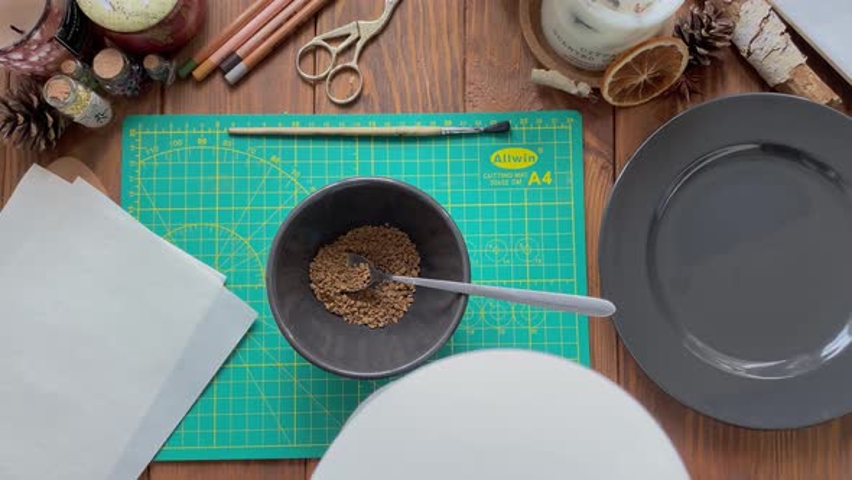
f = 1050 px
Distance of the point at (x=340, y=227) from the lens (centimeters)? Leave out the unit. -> 66.3
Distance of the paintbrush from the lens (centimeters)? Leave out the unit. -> 68.8
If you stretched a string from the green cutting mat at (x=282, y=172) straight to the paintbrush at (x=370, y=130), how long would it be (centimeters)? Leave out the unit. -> 6.5
